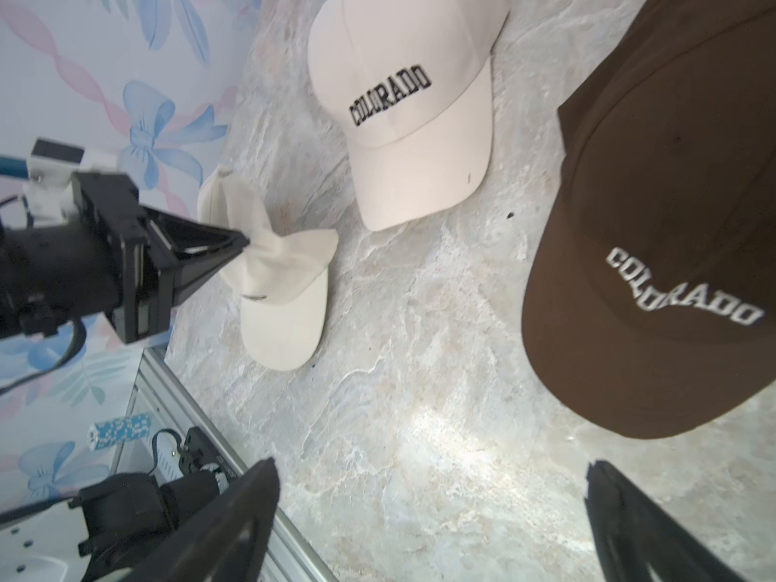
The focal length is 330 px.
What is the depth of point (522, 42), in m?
0.297
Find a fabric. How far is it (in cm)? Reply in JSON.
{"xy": [401, 55], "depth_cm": 26.8}
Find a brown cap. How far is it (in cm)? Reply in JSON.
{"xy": [736, 226], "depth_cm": 12.2}
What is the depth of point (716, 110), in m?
0.119
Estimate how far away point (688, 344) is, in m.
0.192
